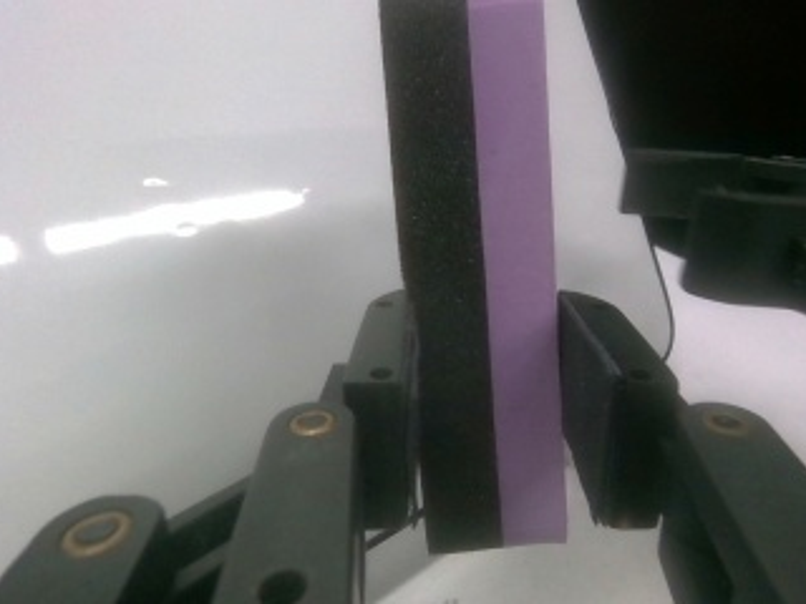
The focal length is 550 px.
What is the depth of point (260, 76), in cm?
18.5
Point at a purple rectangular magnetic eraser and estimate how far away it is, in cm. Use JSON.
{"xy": [507, 51], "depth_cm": 8.2}
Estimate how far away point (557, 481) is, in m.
0.095
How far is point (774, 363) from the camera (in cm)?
37.6
